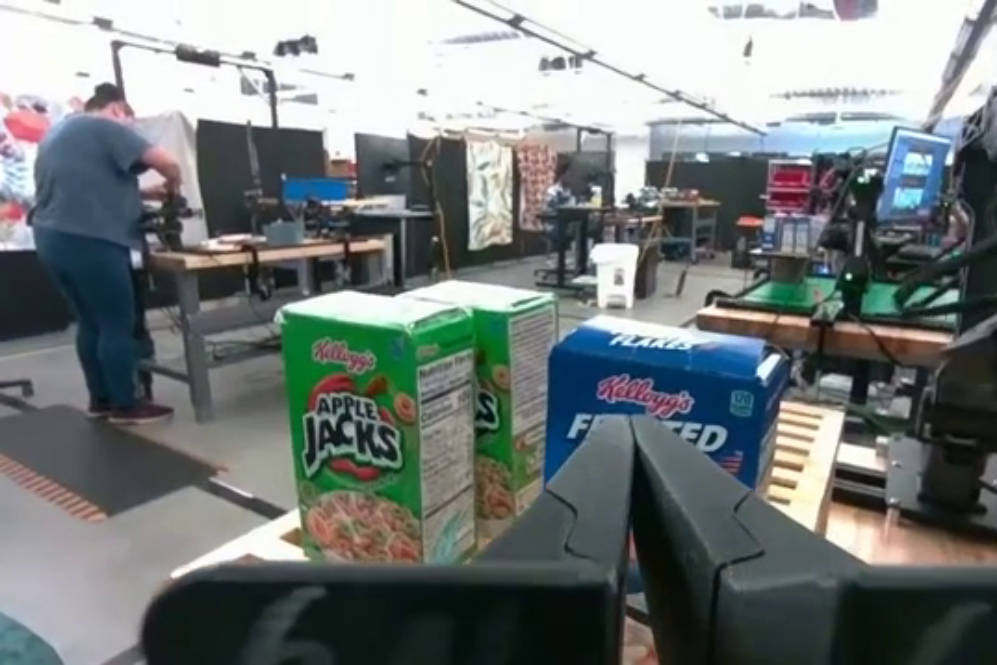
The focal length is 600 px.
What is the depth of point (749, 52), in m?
5.172
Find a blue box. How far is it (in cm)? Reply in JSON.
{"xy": [700, 379], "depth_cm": 19.0}
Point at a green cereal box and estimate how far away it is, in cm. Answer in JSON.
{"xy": [375, 350], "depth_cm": 24.1}
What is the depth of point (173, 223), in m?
3.053
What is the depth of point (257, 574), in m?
0.034
